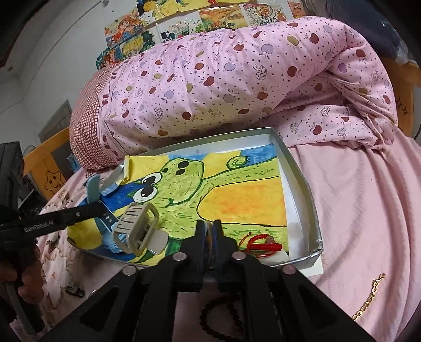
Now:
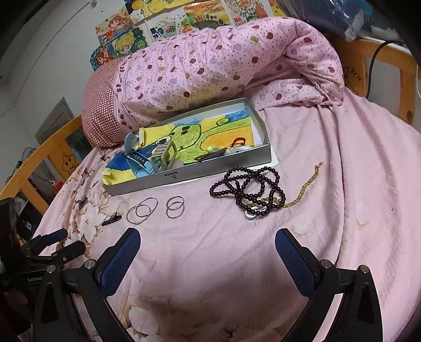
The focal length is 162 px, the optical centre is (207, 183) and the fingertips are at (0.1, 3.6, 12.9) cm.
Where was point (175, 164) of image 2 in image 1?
[154, 238]
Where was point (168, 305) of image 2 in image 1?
out of view
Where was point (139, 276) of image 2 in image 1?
out of view
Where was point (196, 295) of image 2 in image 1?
out of view
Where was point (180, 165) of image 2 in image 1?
[162, 240]
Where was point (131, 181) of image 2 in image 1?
[92, 251]
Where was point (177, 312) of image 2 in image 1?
out of view
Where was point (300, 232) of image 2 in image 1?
out of view
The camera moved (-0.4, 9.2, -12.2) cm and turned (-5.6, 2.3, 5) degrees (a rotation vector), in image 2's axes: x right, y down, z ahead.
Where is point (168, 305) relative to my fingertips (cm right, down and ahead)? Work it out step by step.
Match in image 1: out of view, so can't triangulate
Estimated depth ≈ 12.5 cm
Right of the camera ≈ -4.0 cm
Down from the camera ≈ 12.2 cm
From the fingertips = (right, down, depth) − fingertips = (-4.0, 12.2, 12.5) − (0.1, 3.6, 12.9) = (-4.1, 8.6, -0.4) cm
Would closing now pinch that exact spot? no
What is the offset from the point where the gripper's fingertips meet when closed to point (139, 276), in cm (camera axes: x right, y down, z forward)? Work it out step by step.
Match in image 1: out of view, so can't triangulate
Estimated depth ≈ 16.2 cm
Right of the camera ≈ -8.4 cm
Down from the camera ≈ 11.4 cm
From the fingertips = (right, down, depth) − fingertips = (-8.4, 11.4, 16.2) − (0.1, 3.6, 12.9) = (-8.5, 7.8, 3.3) cm
Would closing now pinch that exact spot? no
